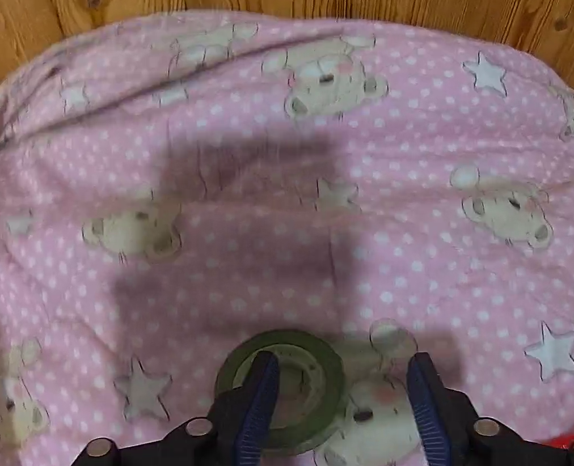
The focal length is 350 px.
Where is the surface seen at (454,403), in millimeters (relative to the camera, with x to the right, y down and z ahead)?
(44, 46, 78)

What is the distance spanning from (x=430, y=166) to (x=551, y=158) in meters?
0.090

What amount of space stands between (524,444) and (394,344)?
0.072 m

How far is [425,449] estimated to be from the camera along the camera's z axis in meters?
0.078

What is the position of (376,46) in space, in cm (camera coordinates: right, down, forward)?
(4.5, -10.4, 16.8)

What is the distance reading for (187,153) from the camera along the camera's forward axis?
171 millimetres

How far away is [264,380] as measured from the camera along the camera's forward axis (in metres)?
0.099

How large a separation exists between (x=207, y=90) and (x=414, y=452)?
0.200 meters

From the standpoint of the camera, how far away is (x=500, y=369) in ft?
0.379

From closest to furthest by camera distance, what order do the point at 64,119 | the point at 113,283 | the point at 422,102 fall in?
1. the point at 113,283
2. the point at 422,102
3. the point at 64,119

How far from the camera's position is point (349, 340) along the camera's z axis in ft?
0.420

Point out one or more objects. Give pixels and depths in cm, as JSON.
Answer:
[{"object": "green tape roll", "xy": [311, 396], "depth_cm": 11.7}, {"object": "pink quilt", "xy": [399, 141], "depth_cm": 16.6}]

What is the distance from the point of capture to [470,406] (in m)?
0.076

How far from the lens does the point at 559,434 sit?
0.095 meters

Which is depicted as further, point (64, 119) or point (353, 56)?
point (64, 119)

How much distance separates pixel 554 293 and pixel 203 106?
0.201 metres

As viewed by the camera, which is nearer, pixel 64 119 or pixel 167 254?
pixel 167 254

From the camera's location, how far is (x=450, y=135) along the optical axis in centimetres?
16.6
